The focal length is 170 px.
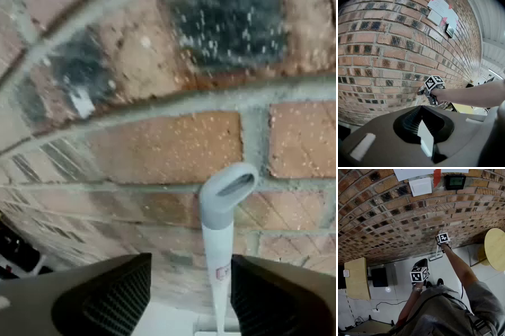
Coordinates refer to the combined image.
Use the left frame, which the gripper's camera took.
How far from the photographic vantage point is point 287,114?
66mm

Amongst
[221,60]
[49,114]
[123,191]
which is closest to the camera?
[221,60]

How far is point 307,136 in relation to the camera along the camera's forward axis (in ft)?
0.23

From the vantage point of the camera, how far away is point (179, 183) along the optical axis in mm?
121

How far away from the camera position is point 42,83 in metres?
0.10

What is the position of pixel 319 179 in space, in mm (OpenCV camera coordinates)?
(92, 7, 80)

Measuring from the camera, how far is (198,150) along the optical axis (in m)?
0.10

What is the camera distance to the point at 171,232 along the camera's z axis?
0.580 feet

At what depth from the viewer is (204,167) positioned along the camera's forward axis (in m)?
0.10

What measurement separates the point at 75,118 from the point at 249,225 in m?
0.16

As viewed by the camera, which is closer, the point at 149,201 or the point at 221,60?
the point at 221,60

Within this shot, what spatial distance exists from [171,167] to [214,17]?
0.09 meters

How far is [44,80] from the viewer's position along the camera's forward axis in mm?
99

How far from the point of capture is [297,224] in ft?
0.36

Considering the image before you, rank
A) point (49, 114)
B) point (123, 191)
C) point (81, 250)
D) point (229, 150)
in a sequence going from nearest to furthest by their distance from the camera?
point (229, 150), point (49, 114), point (123, 191), point (81, 250)

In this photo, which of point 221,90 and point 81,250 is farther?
point 81,250

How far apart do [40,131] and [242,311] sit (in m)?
0.20

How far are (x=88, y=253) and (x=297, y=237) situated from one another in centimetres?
46.0

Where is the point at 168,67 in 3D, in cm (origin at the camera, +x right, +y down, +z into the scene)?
(-0.1, -4.6, 7.2)

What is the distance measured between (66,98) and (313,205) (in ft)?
0.61

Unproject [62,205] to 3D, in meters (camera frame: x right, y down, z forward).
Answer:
(-0.156, 0.054, 0.233)

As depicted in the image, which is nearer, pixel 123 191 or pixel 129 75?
pixel 129 75

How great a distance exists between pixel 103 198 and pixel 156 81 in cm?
13.3
